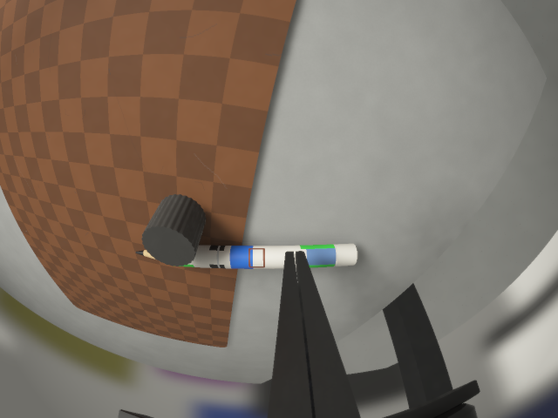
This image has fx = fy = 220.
### What's the length of the vector from the cap @ (174,231) to the marker @ (269,256) in millimetres? Just the number.
57

### Please report the distance between the lens and the cap @ (174,231). Use millimetres. Just the number.
94

### Give me the depth of the marker @ (269,256). Use millimetres. Just the number.
128

### Guess how far the spot at (471,73) is from the lens. Use millimetres. Just the number.
72

